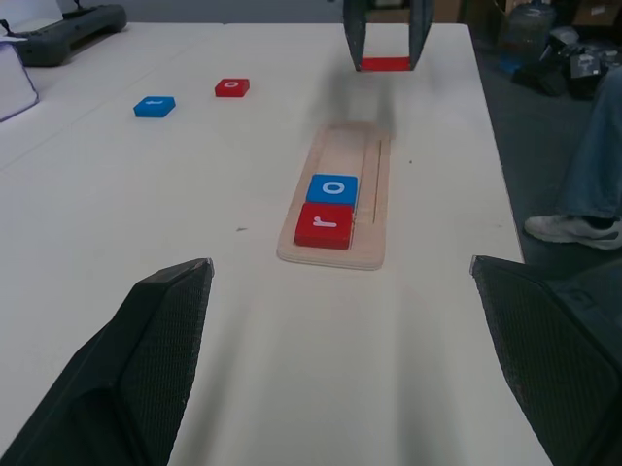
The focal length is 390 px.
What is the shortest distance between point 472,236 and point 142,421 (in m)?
0.23

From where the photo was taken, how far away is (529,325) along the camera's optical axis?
7.7 cm

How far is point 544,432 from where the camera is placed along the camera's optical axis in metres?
0.07

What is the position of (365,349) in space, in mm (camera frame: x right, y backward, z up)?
(27, -194, -59)

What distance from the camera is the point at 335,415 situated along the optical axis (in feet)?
0.56

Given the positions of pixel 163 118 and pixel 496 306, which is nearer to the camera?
pixel 496 306

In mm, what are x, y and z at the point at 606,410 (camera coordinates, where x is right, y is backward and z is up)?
(45, -58, -27)

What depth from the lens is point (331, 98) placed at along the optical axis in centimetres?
43.1

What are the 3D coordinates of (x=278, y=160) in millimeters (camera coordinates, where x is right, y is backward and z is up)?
(-29, -339, 64)

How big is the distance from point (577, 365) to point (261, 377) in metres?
0.15

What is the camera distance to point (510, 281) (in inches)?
3.30

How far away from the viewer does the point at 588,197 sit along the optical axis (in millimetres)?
1129

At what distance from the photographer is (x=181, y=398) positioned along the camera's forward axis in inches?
3.12

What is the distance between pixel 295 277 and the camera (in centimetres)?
23.5

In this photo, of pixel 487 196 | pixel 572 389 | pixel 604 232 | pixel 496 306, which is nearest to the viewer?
pixel 572 389

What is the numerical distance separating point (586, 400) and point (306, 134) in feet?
1.11

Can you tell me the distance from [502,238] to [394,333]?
107 mm

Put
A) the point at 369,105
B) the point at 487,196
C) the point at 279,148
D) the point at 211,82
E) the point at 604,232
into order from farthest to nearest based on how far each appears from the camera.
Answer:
the point at 604,232 > the point at 211,82 > the point at 369,105 > the point at 279,148 > the point at 487,196

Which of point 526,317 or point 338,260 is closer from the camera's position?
point 526,317

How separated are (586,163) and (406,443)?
1233mm

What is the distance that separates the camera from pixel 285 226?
0.27m

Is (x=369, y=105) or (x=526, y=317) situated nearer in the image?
(x=526, y=317)

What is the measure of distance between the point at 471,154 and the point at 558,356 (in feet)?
0.95
